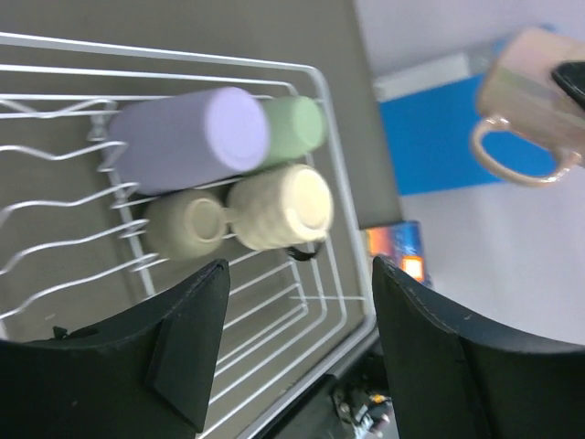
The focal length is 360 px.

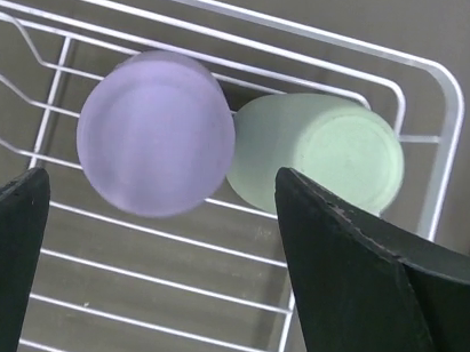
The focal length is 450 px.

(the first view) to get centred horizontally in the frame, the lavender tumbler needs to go right.
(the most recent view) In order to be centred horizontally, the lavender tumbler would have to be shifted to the right.
